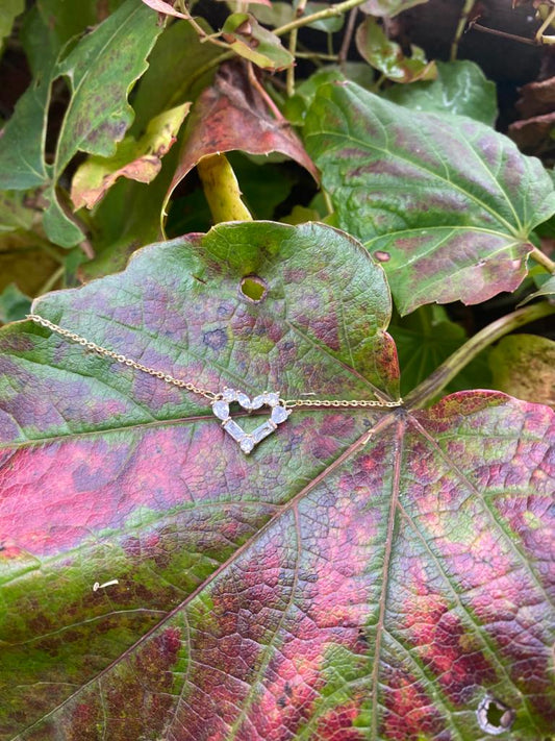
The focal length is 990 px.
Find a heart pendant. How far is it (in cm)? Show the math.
Location: (250, 406)
Opposite edges: (215, 414), (286, 418)
Span in the image = √((286 - 215)² + (418 - 414)²) = 71 px
Actual span ≈ 1.3 cm
Distance from the camera = focal length × actual span / span in the image = 990 × 1.3 / 71 = 18.1 cm
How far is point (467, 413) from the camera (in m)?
0.172
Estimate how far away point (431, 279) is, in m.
0.188
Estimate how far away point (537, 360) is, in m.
0.196
